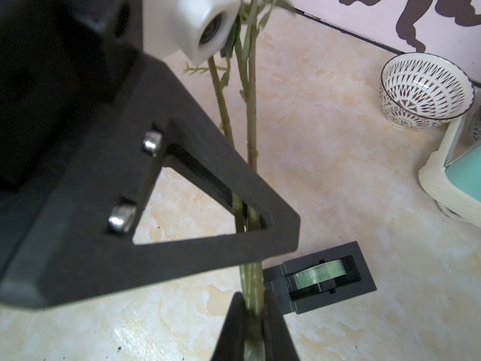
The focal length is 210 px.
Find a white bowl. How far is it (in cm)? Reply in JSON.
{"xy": [425, 90], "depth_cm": 32.6}
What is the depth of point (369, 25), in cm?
42.8
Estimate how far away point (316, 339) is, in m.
0.228
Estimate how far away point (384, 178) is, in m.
0.298
